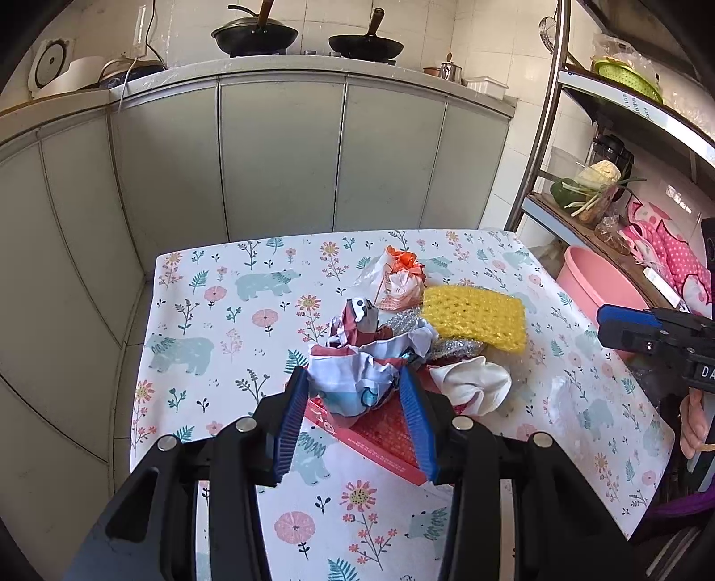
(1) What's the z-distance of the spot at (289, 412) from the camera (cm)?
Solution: 8.7cm
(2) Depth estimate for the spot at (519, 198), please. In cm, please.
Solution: 61.4cm
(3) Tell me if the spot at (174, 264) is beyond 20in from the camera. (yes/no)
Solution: no
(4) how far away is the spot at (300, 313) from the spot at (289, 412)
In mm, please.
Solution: 156mm
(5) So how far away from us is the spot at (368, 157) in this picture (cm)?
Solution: 87.2cm
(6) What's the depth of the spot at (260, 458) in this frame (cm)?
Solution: 6.7cm
